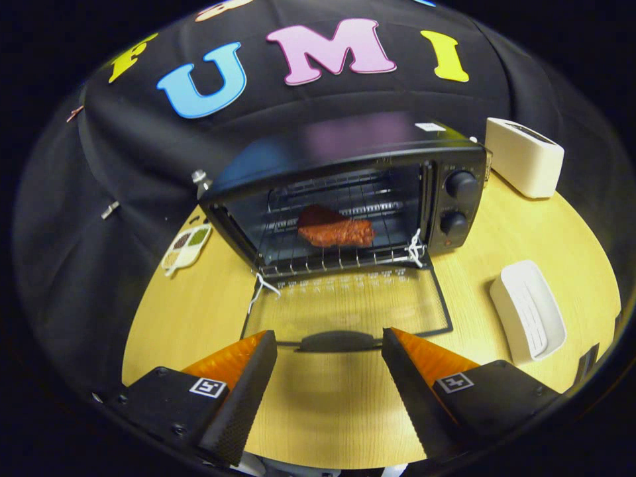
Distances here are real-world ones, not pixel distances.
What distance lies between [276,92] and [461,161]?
62.0 cm

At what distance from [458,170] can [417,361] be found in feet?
0.652

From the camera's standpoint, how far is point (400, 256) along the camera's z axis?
27.4 cm

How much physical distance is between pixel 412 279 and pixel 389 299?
44 millimetres

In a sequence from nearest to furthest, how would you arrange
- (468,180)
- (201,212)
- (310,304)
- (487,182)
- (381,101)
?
(468,180) → (310,304) → (487,182) → (381,101) → (201,212)

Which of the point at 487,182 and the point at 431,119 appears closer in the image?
the point at 431,119

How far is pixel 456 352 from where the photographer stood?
7.09 inches

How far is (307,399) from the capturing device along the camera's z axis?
194mm

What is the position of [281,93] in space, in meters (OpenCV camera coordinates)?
(-0.119, -0.520, 0.521)

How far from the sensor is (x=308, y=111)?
57.4 cm

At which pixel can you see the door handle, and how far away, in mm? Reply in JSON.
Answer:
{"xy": [338, 341], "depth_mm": 240}

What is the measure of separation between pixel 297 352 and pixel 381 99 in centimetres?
76.1

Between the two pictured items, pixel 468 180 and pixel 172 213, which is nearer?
pixel 468 180

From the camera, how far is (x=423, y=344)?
10.5 centimetres

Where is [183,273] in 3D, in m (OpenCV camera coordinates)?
(-0.330, 0.093, 0.454)

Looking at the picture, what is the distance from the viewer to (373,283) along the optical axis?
284 millimetres

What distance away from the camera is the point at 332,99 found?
21.13 inches

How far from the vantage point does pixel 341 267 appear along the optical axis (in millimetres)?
300
